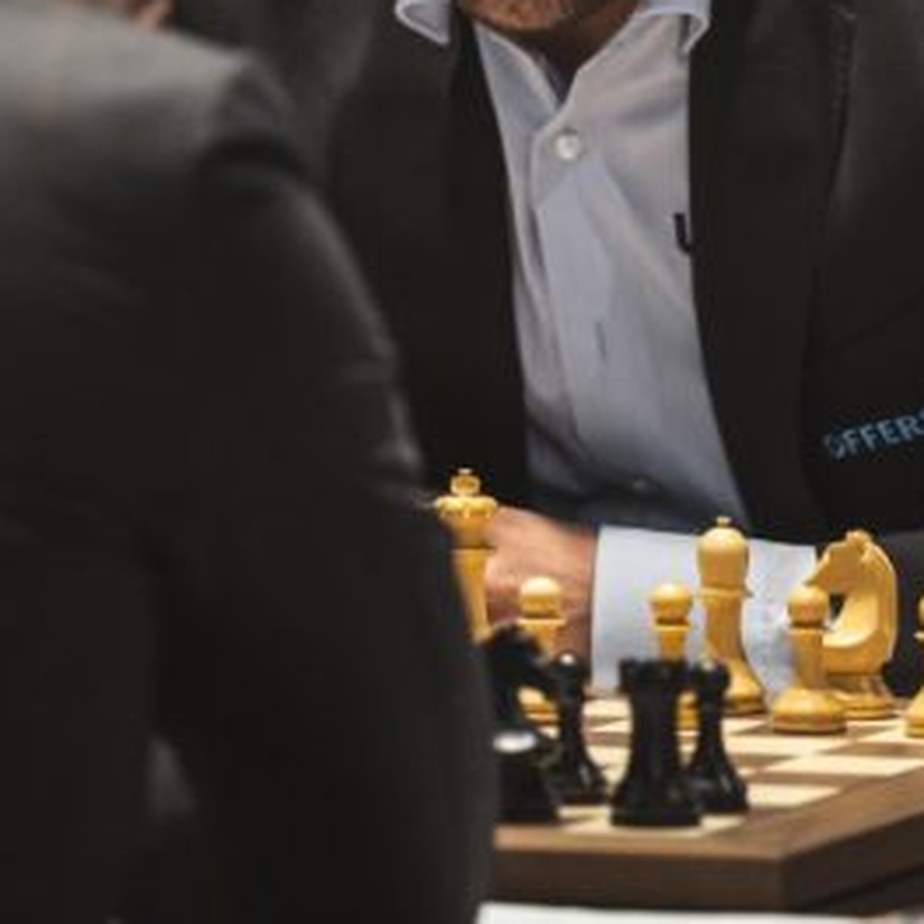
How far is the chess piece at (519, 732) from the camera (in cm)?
281.2
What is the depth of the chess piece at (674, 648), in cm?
309.8
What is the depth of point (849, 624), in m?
3.301
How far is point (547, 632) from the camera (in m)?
3.264
